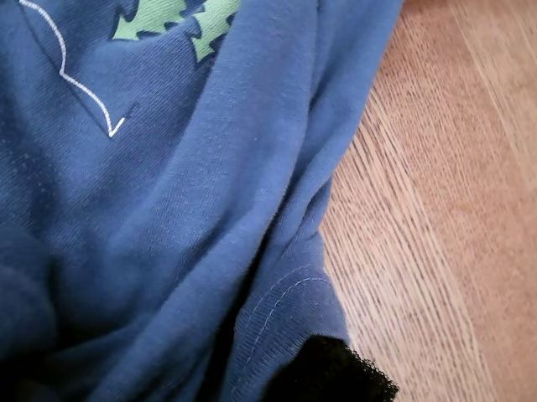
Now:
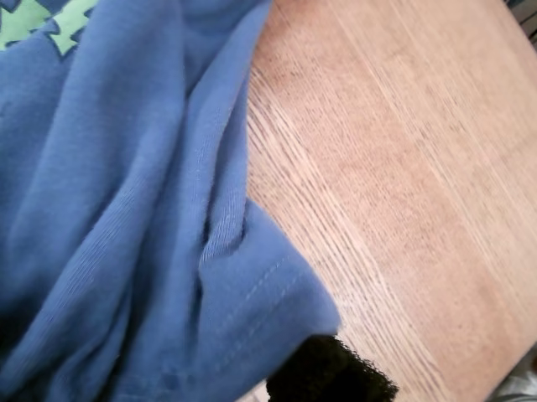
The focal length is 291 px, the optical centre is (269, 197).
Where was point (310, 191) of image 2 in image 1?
[411, 230]
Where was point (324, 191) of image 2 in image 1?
[426, 232]
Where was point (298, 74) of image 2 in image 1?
[414, 95]
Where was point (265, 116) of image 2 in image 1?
[373, 137]
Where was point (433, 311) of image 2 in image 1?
[523, 389]
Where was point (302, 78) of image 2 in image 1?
[419, 99]
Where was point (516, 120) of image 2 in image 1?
out of view
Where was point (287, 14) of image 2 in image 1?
[410, 27]
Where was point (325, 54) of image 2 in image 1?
[446, 76]
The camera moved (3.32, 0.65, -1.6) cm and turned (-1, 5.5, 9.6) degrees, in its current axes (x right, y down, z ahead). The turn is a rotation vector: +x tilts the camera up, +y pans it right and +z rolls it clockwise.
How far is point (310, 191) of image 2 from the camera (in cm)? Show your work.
Same point in image 1: (411, 230)
Lens distortion: small
Without the rotation = (411, 230) rotated by (1, -5.5, -9.6) degrees = (381, 203)
Disparity in x = 381 − 310 = 71 px
Pixels from centre = 381 − 269 = 112 px
Depth = (focal length × move right − pixels from centre × move ahead) / disparity = (291 × 3.32 − 112 × (-1.6)) / 71 = (966.12 − (-179.2)) / 71 = 1145.32 / 71 = 16.1 cm
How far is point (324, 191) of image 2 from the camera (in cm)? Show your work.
Same point in image 1: (426, 232)
Lens distortion: small
Without the rotation = (426, 232) rotated by (1, -5.5, -9.6) degrees = (395, 202)
Disparity in x = 395 − 324 = 71 px
Pixels from centre = 395 − 269 = 126 px
Depth = (focal length × move right − pixels from centre × move ahead) / disparity = (291 × 3.32 − 126 × (-1.6)) / 71 = (966.12 − (-201.6)) / 71 = 1167.72 / 71 = 16.4 cm
